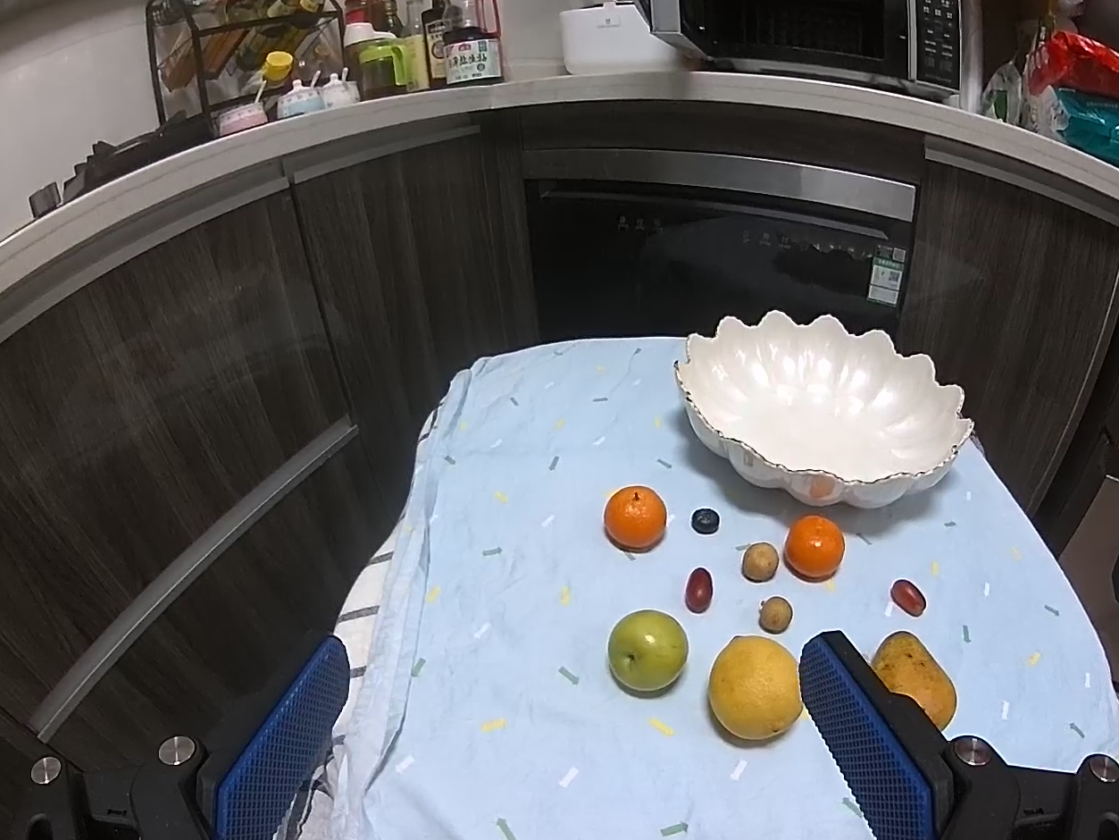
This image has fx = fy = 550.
| required jaw opening for the green apple at <647, 651> | 0.045 m |
| depth to the light blue cloth at <513, 796> | 0.266 m |
| the green apple at <647, 651> depth | 0.295 m |
| the white scalloped bowl at <815, 409> observed depth | 0.527 m |
